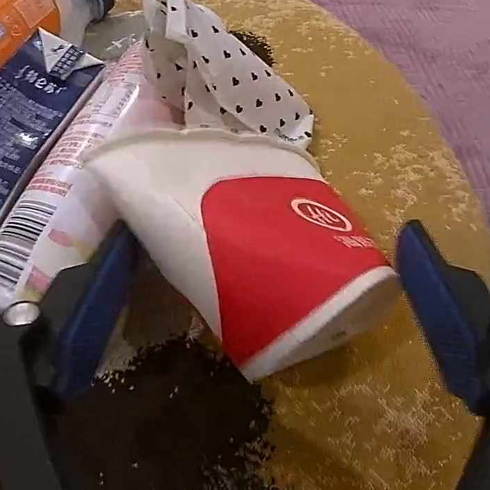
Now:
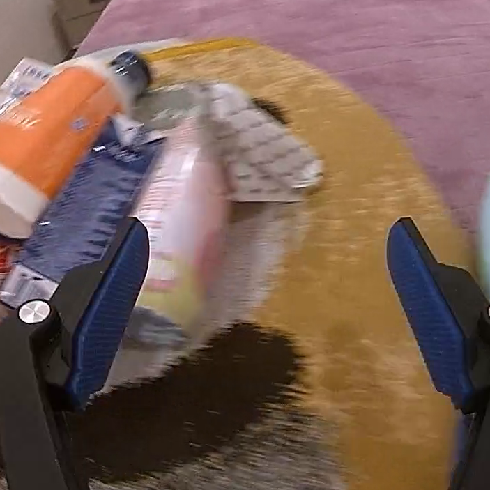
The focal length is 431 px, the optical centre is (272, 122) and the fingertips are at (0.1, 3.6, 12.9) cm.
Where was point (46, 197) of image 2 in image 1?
out of view
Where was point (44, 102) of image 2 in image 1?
out of view
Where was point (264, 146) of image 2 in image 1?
[238, 86]
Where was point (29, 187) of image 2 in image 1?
out of view
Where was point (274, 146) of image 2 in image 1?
[252, 88]
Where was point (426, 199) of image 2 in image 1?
[453, 182]
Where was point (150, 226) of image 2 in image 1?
[57, 191]
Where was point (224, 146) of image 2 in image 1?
[181, 80]
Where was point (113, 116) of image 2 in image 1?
[41, 29]
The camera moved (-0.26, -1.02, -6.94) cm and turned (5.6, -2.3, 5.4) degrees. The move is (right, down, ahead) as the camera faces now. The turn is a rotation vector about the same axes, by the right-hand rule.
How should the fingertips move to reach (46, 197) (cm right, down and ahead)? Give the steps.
Same point in image 1: out of view, so can't triangulate
Estimated depth ≈ 18.8 cm
Right of the camera ≈ -11.1 cm
Down from the camera ≈ 3.7 cm
Offset = (right, down, depth) - fingertips = (-11.1, 3.7, 18.8) - (0.1, 3.6, 12.9) = (-11.2, 0.1, 5.9) cm
Would the fingertips close on that exact spot? no
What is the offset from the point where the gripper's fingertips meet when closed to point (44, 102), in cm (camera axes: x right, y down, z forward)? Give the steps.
Same point in image 1: out of view, so can't triangulate
Estimated depth ≈ 22.5 cm
Right of the camera ≈ -13.2 cm
Down from the camera ≈ -1.2 cm
Offset = (right, down, depth) - fingertips = (-13.2, -1.2, 22.5) - (0.1, 3.6, 12.9) = (-13.3, -4.8, 9.6) cm
Would the fingertips close on that exact spot? no
